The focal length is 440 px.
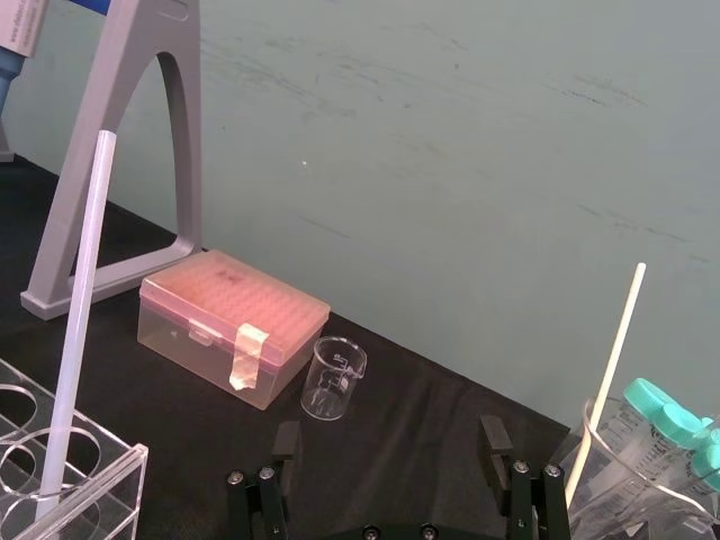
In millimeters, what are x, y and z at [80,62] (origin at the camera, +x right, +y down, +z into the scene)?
(-492, -372, 760)

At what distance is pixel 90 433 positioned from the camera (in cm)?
17.8

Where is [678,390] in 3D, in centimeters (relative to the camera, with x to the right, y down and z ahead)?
(44.7, 16.2, 62.3)

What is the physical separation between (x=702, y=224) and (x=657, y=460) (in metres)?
0.445

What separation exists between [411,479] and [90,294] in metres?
0.226

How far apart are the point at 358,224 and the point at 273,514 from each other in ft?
1.949

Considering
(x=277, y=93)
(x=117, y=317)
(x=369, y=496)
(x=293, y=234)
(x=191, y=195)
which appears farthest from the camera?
(x=293, y=234)

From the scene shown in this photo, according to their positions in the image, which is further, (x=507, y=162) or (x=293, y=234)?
(x=293, y=234)

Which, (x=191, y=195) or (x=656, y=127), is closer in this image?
(x=191, y=195)

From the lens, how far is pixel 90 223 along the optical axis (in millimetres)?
180

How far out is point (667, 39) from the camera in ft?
1.669

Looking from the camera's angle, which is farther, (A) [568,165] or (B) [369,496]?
(A) [568,165]

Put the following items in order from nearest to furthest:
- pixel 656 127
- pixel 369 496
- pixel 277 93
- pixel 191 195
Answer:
pixel 369 496, pixel 191 195, pixel 656 127, pixel 277 93

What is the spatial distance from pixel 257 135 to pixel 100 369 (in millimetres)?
514

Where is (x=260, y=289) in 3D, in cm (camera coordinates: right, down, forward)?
(-8.1, 1.0, 34.5)

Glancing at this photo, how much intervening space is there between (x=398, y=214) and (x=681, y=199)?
370 millimetres

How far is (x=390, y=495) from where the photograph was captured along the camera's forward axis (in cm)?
28.1

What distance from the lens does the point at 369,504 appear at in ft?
0.887

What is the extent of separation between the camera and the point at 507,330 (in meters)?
0.683

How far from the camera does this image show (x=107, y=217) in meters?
0.471

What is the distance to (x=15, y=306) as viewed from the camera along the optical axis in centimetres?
31.6

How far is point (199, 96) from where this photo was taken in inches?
13.84

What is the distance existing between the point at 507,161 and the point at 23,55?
528 millimetres
